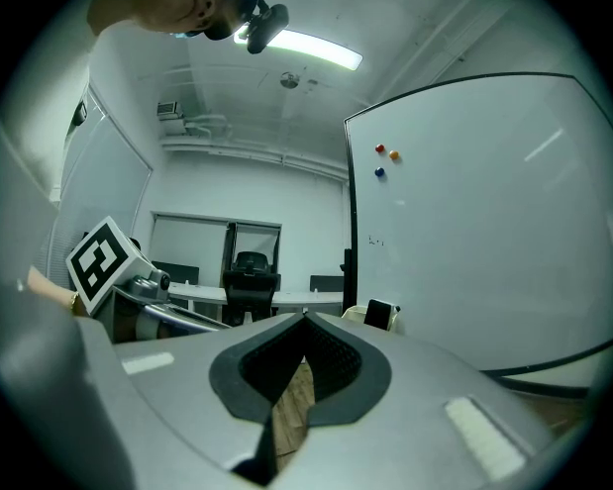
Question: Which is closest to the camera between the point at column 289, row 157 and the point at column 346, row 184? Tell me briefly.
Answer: Should be the point at column 289, row 157.

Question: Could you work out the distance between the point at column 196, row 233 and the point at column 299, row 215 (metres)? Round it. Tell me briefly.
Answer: Close to 1.7 metres.

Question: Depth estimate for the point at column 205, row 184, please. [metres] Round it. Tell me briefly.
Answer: About 2.1 metres from the camera.

